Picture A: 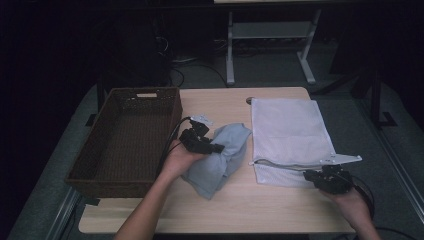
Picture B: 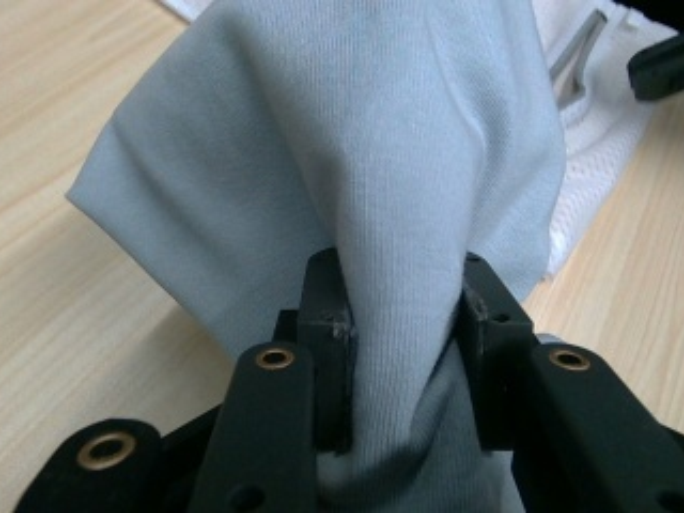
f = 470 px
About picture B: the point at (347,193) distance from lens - 84 mm.
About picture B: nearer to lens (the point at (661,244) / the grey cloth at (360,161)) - The grey cloth at (360,161).
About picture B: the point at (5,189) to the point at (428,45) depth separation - 123 mm.
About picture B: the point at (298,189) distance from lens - 107 mm.
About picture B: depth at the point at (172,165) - 115 mm.
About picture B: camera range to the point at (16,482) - 164 mm.
